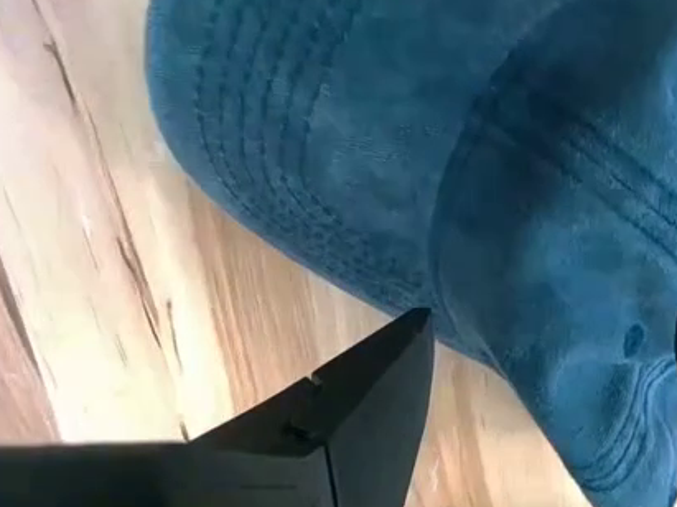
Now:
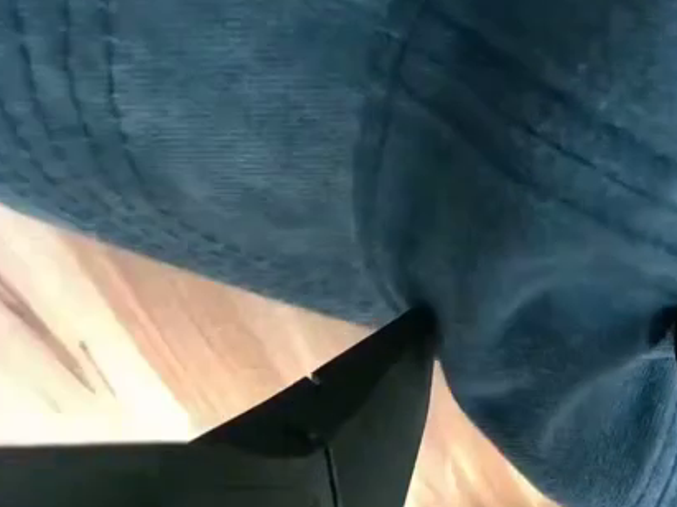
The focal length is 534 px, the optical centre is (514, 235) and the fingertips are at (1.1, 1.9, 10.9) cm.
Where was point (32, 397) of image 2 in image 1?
[107, 344]
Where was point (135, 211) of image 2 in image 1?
[286, 184]
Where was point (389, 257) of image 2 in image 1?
[452, 238]
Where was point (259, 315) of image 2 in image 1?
[318, 295]
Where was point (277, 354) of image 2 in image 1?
[320, 334]
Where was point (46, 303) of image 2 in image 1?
[155, 263]
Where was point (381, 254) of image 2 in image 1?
[447, 235]
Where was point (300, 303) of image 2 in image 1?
[360, 284]
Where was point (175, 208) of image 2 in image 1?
[315, 184]
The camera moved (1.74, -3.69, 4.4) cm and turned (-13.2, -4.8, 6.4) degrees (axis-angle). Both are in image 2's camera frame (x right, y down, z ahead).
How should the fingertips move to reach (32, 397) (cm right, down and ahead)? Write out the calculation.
Match in image 1: (107, 344)
Lens distortion: small
With the camera's turn undone = (107, 344) rotated by (13.2, 4.8, -6.4) degrees = (190, 256)
Shift in x = 190 − 32 = 158 px
Pixels from centre = 190 − 514 = -324 px
Depth = (focal length × move right − pixels from centre × move ahead) ÷ shift = (534 × 1.74 − (-324) × 4.4) ÷ 158 = (929.16 − (-1425.6)) ÷ 158 = 2354.76 ÷ 158 = 14.9 cm
Right of the camera ≈ -13.7 cm
Down from the camera ≈ 4.6 cm
Offset = (right, down, depth) − fingertips = (-13.7, 4.6, 14.9) − (1.1, 1.9, 10.9) = (-14.8, 2.7, 4.0) cm
Would closing now pinch that exact spot? no
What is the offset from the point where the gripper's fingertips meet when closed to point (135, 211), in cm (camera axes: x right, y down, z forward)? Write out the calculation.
Match in image 1: (286, 184)
Lens distortion: small
With the camera's turn undone = (286, 184) rotated by (13.2, 4.8, -6.4) degrees = (317, 83)
Shift in x = 317 − 135 = 182 px
Pixels from centre = 317 − 514 = -197 px
Depth = (focal length × move right − pixels from centre × move ahead) ÷ shift = (534 × 1.74 − (-197) × 4.4) ÷ 182 = (929.16 − (-866.8)) ÷ 182 = 1795.96 ÷ 182 = 9.9 cm
Right of the camera = (x − centre x) × depth ÷ focal length = (135 − 514) × 9.9 ÷ 534 = -7.0 cm
Down from the camera = (y − centre y) × depth ÷ focal length = (211 − 235) × 9.9 ÷ 534 = -0.4 cm
Offset = (right, down, depth) − fingertips = (-7.0, -0.4, 9.9) − (1.1, 1.9, 10.9) = (-8.1, -2.3, -1.0) cm
Would closing now pinch that exact spot? no
